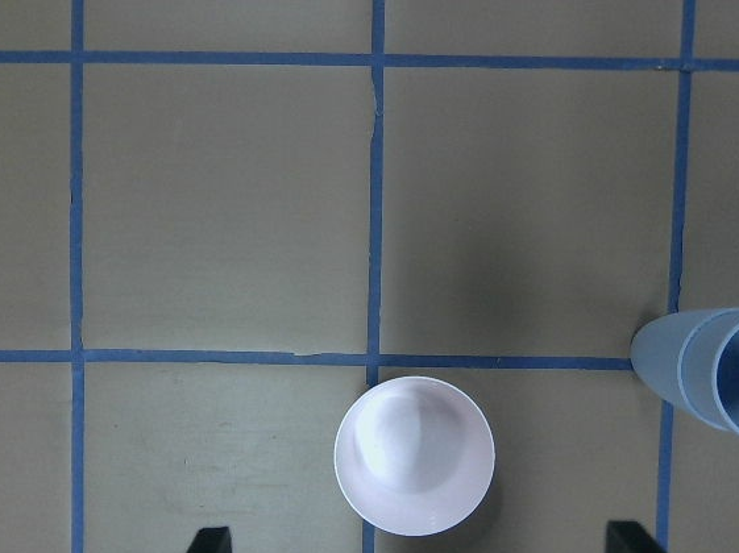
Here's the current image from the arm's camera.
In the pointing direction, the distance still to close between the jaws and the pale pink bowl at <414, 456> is 12in.
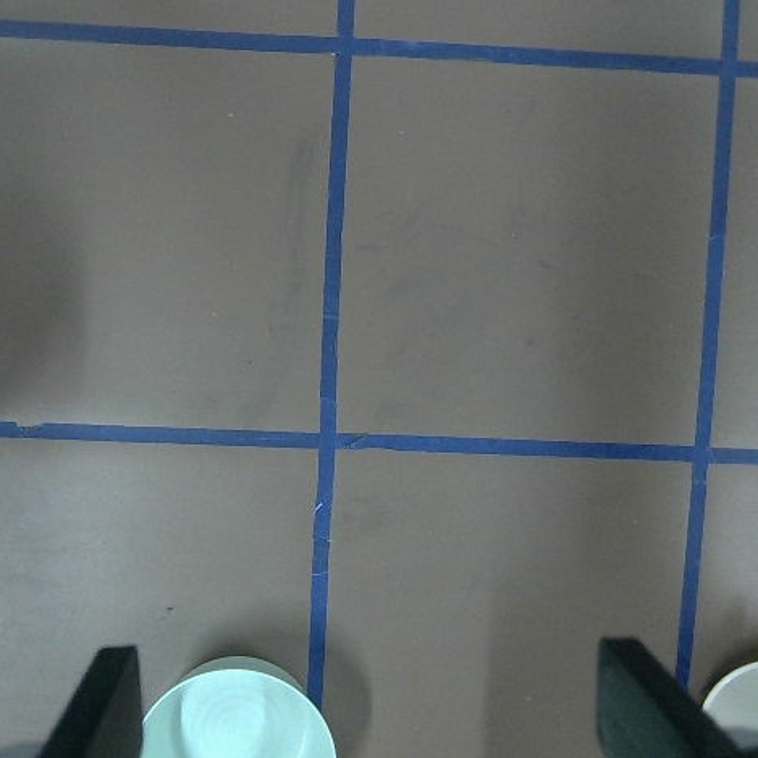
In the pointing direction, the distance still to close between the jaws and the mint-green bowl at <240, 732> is 11in.
